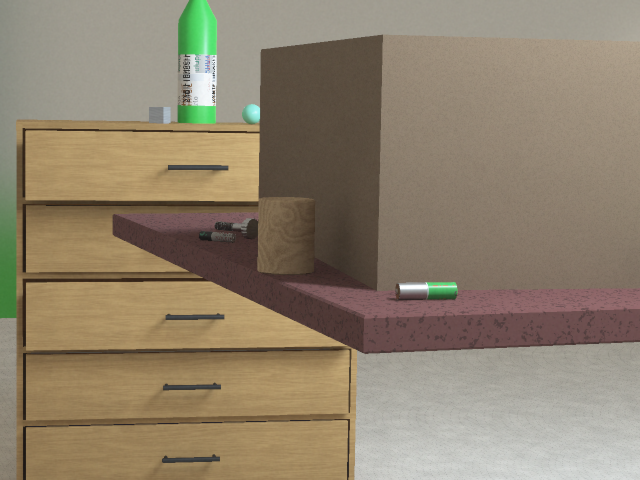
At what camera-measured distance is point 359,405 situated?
4.422 metres

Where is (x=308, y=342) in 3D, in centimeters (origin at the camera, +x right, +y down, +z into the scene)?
(-2.6, 22.8, 338.6)

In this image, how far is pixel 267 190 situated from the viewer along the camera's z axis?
1834mm

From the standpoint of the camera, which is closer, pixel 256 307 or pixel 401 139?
pixel 401 139

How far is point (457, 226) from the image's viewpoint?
4.346ft

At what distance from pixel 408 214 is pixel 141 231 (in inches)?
25.39

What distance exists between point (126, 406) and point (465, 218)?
2.155 m

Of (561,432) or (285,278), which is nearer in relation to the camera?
(285,278)

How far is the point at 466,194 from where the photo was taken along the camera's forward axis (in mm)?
1323

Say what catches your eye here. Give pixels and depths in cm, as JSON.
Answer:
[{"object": "battery", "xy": [426, 291], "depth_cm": 125.7}]

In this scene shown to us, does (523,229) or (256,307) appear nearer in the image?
(523,229)

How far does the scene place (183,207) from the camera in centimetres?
335.0

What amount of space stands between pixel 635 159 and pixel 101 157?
201.8 centimetres

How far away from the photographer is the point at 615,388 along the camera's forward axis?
4751 millimetres

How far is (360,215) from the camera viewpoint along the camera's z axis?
4.506 ft

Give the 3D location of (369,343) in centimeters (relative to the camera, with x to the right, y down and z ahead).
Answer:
(3.8, 8.0, 117.2)

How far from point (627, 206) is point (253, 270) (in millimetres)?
355

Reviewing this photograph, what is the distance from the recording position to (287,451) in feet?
11.319
